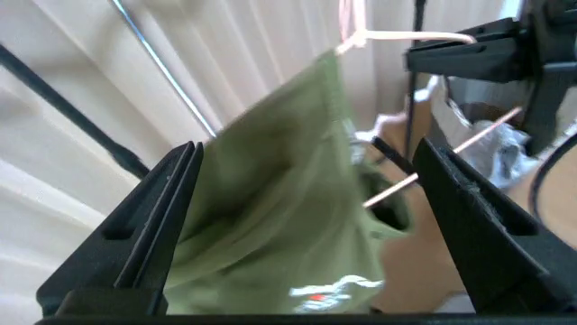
<question>closer one? the spot at 105,107 / the spot at 114,23</question>
<answer>The spot at 114,23</answer>
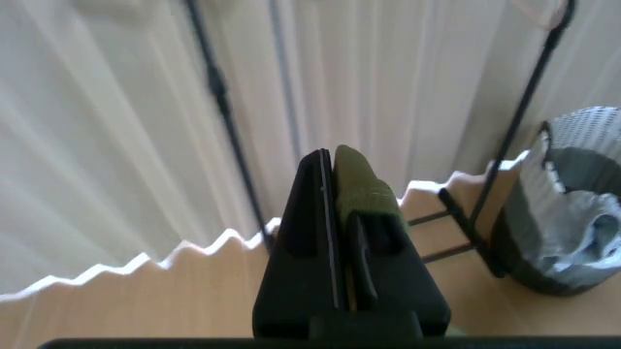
<question>closer one? the spot at 278,79 / the spot at 598,20</question>
<answer>The spot at 278,79</answer>
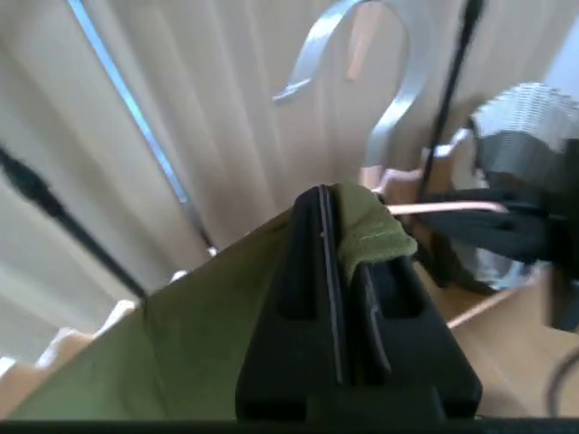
<question>closer one? the spot at 98,54 / the spot at 559,107</question>
<answer>The spot at 98,54</answer>
